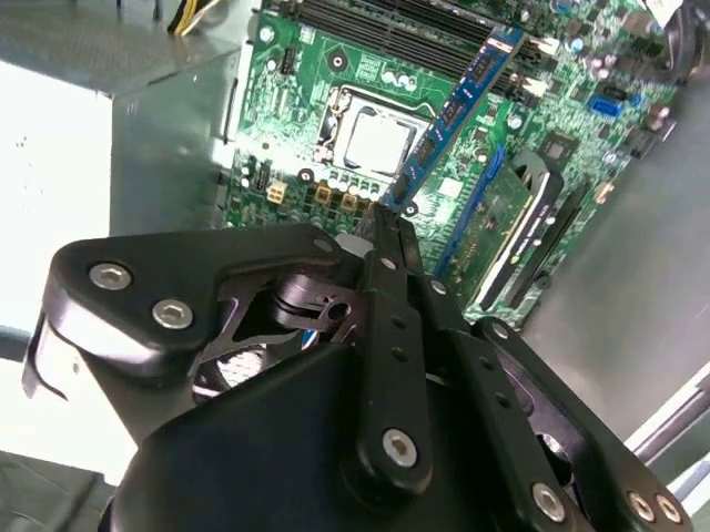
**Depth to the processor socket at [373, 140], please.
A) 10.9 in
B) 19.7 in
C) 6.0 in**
A

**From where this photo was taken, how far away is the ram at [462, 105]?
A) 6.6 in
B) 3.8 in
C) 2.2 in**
A

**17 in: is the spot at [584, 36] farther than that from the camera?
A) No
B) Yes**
A

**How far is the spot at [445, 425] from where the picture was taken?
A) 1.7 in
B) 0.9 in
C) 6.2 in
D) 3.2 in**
D

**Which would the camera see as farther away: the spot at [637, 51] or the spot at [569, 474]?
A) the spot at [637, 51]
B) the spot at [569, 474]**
A

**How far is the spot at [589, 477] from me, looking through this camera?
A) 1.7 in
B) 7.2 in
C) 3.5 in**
C

